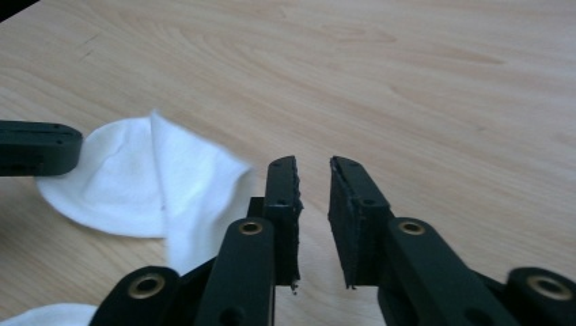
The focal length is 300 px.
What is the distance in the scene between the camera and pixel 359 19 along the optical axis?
24.1 cm

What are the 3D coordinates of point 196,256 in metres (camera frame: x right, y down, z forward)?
(-0.040, 0.041, 0.128)

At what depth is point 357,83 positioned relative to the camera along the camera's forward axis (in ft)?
0.649

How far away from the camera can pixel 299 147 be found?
0.571 ft

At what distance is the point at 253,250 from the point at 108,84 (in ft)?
0.778

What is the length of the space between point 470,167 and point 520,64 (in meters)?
0.093

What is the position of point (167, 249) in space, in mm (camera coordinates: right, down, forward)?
(-57, 42, 141)

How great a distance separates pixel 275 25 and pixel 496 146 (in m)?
0.190

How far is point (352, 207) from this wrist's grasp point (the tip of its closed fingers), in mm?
36

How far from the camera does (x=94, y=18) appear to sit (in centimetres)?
30.9

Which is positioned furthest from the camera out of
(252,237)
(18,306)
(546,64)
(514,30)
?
(514,30)

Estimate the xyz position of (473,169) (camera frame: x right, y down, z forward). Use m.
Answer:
(0.095, 0.003, 0.151)

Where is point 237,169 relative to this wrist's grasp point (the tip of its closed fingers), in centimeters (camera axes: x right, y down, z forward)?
(-3.3, -0.3, 3.0)

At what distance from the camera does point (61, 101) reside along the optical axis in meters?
0.234

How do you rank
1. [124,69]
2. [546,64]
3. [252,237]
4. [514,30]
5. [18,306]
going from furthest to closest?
1. [124,69]
2. [514,30]
3. [546,64]
4. [18,306]
5. [252,237]

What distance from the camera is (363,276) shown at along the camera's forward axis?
0.077m

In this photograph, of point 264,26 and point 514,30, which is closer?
point 514,30

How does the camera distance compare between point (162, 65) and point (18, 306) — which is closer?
point (18, 306)

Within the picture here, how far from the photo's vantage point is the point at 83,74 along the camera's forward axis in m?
0.252

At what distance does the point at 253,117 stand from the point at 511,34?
0.189 metres

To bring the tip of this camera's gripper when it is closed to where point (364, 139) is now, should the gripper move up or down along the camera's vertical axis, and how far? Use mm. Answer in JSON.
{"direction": "up", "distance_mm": 20}

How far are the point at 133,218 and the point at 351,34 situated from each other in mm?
199

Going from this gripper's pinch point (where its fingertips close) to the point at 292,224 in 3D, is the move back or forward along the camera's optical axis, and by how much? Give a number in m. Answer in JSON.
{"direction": "back", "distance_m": 0.037}

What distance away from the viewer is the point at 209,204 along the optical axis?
5.50 inches

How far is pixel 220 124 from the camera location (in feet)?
0.638

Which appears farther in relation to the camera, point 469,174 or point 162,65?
point 162,65

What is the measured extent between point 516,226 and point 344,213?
0.101 m
